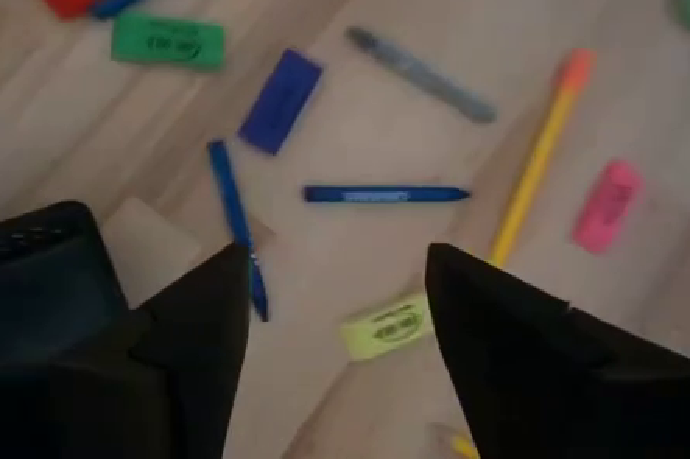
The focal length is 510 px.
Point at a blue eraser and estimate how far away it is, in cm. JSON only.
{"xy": [281, 100], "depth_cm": 23.8}
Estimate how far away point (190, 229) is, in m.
0.234
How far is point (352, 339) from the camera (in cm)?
25.0
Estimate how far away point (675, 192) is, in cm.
29.4
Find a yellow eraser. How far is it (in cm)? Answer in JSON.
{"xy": [387, 327], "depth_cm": 25.1}
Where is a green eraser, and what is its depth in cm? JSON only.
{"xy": [168, 42], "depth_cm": 22.4}
